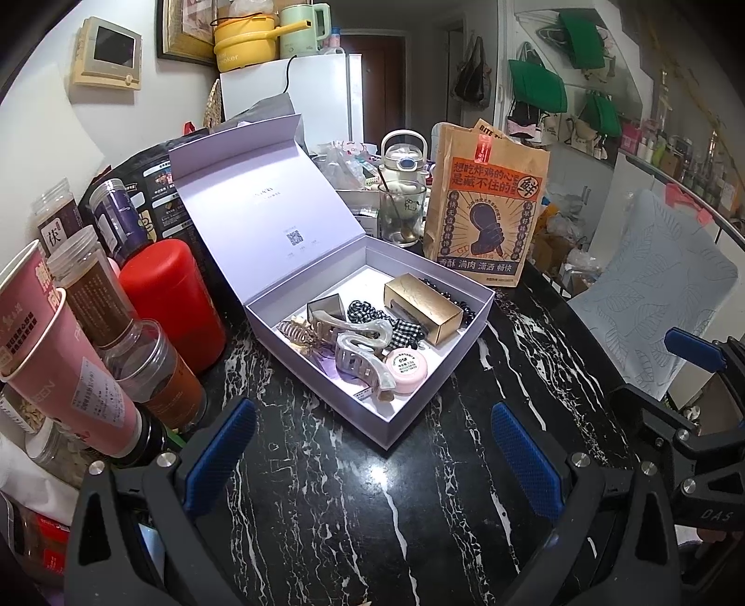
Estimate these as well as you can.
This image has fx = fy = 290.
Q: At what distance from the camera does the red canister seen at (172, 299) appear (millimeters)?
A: 247 millimeters.
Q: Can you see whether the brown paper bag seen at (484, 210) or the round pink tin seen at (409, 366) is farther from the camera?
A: The brown paper bag.
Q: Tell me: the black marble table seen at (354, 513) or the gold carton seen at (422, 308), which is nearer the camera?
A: The black marble table.
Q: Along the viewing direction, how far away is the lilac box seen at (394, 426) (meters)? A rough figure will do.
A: 0.24 meters.
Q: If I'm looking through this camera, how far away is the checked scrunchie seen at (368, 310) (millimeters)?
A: 358 millimeters.
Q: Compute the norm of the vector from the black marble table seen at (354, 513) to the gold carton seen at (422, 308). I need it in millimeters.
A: 238 millimeters.
